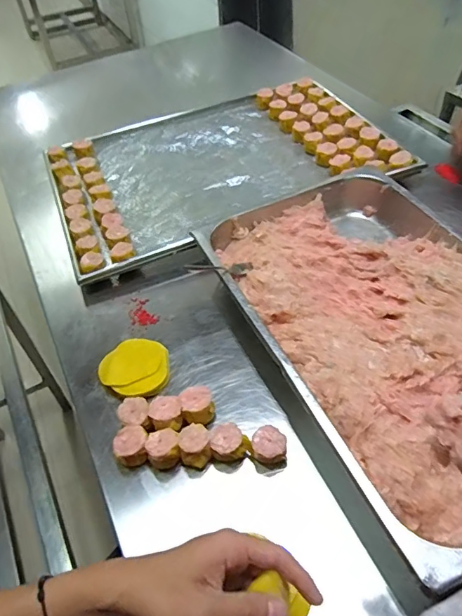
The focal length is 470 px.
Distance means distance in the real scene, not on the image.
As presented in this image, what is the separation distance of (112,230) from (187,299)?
0.604 feet

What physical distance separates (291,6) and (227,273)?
222.5 centimetres

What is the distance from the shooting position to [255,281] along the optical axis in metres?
0.644

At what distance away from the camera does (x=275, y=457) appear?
0.506m

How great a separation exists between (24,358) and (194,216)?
0.839m

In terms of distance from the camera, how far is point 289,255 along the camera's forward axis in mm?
683

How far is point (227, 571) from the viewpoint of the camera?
1.190 feet

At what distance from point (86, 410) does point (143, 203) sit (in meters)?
0.421

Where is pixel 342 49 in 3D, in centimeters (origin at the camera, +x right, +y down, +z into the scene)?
(54.2, -125.2, 229.0)

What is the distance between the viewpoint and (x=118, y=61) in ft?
5.697

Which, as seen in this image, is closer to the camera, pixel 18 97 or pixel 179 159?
pixel 179 159

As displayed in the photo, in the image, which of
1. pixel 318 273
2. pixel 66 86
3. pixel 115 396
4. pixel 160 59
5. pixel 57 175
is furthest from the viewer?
pixel 160 59

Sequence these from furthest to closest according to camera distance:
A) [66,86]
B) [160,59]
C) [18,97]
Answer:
[160,59] → [66,86] → [18,97]

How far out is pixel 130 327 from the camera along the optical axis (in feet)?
2.209

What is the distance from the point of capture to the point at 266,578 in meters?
0.373

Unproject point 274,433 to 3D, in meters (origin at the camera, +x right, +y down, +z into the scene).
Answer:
(0.048, 0.138, 0.517)

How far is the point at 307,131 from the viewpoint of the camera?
938mm

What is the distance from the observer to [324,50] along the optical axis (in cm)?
233.4

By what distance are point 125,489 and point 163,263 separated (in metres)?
0.353

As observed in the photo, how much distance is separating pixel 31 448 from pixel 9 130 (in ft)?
3.308

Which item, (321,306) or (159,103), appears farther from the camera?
(159,103)

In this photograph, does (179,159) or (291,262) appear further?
(179,159)

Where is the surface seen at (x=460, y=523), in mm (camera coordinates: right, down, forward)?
(206, 194, 426)
